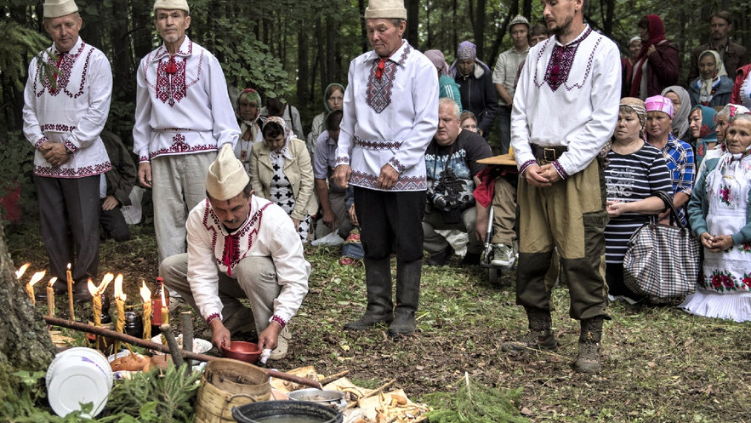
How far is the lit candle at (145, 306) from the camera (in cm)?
442.6
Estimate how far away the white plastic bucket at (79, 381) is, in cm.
349.8
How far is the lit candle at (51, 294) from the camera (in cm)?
450.0
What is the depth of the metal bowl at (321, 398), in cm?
393.9
